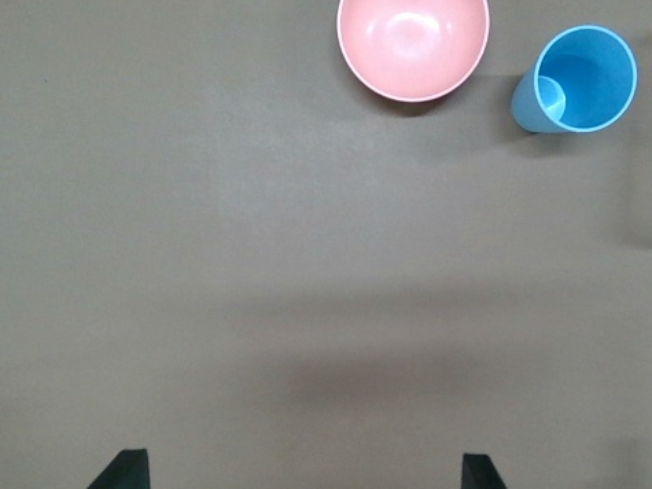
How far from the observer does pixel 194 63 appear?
1.773 feet

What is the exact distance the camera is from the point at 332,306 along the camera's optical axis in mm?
550

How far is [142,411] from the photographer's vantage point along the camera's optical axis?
1.854 feet

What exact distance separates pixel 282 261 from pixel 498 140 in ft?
0.824

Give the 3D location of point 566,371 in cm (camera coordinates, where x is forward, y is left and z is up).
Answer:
(54.5, -25.4, -13.4)

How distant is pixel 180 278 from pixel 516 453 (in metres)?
0.404

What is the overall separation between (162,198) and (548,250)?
0.399 metres

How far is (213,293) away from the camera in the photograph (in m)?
0.554

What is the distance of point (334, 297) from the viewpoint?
54.9 centimetres

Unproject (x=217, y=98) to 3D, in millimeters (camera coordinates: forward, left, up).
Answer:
(542, 108, 145)

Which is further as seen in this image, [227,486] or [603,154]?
[227,486]

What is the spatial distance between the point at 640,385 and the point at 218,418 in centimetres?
45.1

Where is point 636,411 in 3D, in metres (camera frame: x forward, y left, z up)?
(0.545, -0.332, -0.179)

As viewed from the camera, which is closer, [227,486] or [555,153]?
[555,153]

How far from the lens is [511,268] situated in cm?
54.1

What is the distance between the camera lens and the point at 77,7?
54.1 cm

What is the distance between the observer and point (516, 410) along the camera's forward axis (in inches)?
21.64

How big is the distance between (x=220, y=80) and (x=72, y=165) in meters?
0.174

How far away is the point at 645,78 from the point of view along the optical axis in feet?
1.718

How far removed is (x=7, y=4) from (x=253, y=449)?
514 millimetres
